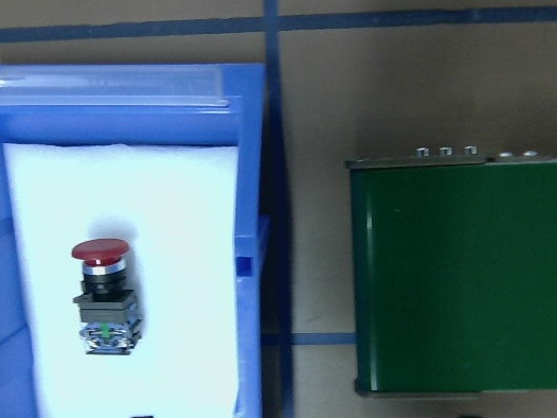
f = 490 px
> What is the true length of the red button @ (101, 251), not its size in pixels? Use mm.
36 mm
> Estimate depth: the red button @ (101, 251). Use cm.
33 cm
